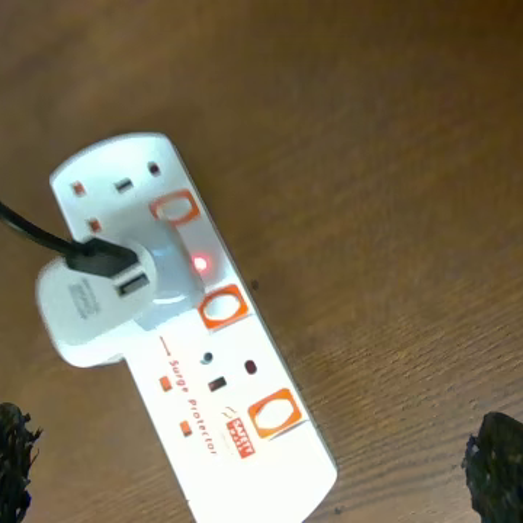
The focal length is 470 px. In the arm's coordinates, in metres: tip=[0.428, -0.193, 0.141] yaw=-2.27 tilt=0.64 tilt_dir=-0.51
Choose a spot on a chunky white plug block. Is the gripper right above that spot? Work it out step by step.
Chunky white plug block: pixel (176, 321)
Going straight down, the gripper lands at: (291, 388)
Offset right in the picture ≈ -0.053 m
Offset up in the picture ≈ 0.030 m
Picture right, in the arm's axes = (cos(yaw), sin(yaw)) = (cos(-2.27), sin(-2.27)) = (-0.644, -0.765)
Picture up, in the arm's axes = (-sin(yaw), cos(yaw)) = (0.765, -0.644)
Move = offset right · picture right + offset up · picture up = -0.053 · (-0.644, -0.765) + 0.030 · (0.765, -0.644) = (0.057, 0.021) m
Target = tip + move = (0.428, -0.193) + (0.057, 0.021) = (0.485, -0.172) m
Length of the move = √(0.057² + 0.021²) = 0.061 m
Lined up (within 0.02 m)? 0.061 ≥ 0.02, so no
